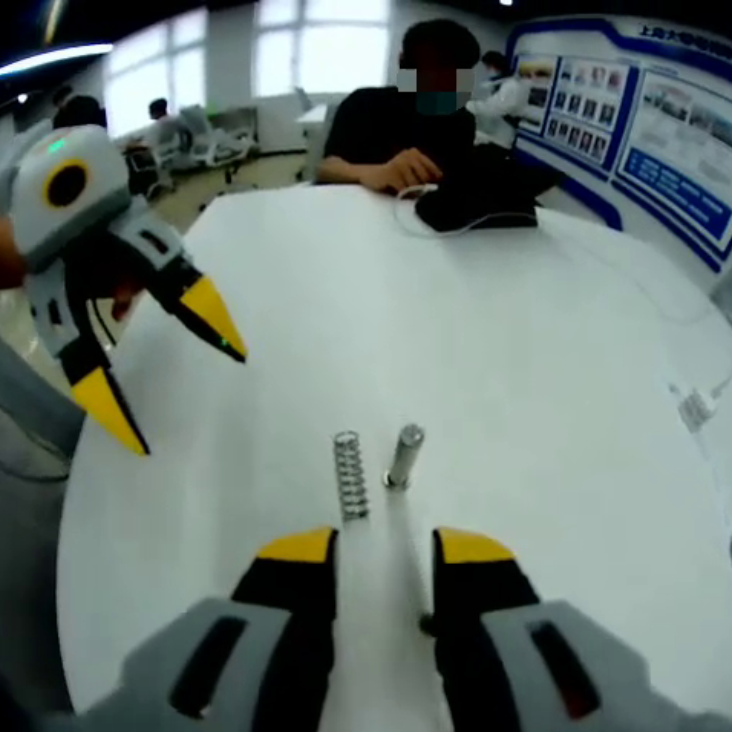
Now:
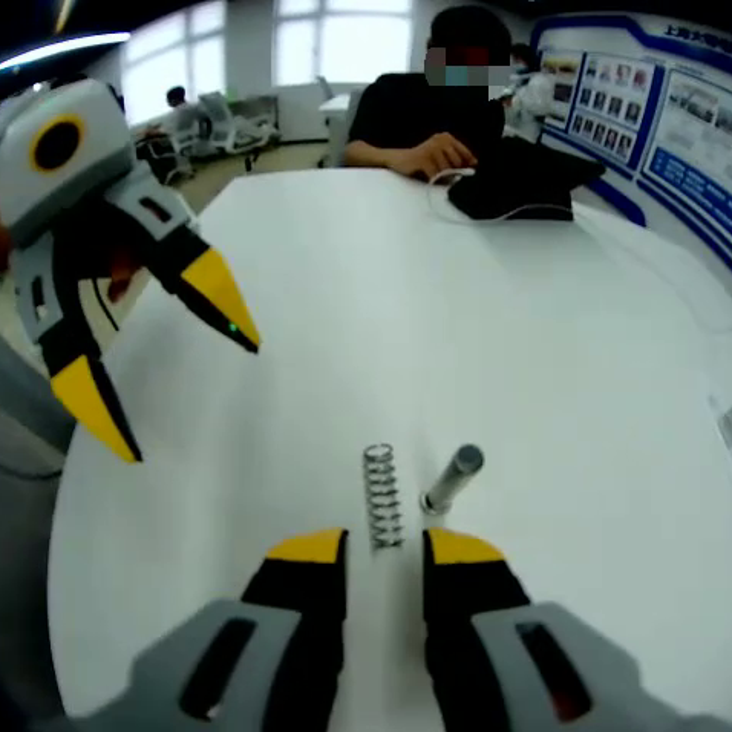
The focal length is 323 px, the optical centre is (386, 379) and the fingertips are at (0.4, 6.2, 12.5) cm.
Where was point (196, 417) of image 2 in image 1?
[194, 419]
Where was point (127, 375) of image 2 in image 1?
[130, 384]
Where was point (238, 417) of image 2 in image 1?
[230, 419]
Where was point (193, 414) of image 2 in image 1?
[191, 416]
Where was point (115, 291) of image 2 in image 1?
[119, 310]
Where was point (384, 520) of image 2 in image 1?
[352, 495]
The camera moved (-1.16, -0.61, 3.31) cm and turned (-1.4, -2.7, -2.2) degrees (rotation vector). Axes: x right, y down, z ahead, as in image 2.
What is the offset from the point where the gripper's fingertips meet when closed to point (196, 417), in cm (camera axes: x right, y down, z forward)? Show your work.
Match in image 1: (194, 419)
Lens distortion: too large to triangulate
Estimated depth ≈ 17.1 cm
Right of the camera ≈ -11.5 cm
Down from the camera ≈ 2.3 cm
From the fingertips = (right, down, depth) - fingertips = (-11.5, 2.3, 17.1) - (0.4, 6.2, 12.5) = (-11.9, -3.9, 4.6) cm
Between the fingers? no
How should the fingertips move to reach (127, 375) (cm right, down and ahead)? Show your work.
Match in image 1: (130, 384)
Lens distortion: too large to triangulate
Estimated depth ≈ 18.2 cm
Right of the camera ≈ -19.1 cm
Down from the camera ≈ -0.3 cm
From the fingertips = (right, down, depth) - fingertips = (-19.1, -0.3, 18.2) - (0.4, 6.2, 12.5) = (-19.5, -6.5, 5.7) cm
Between the fingers? no
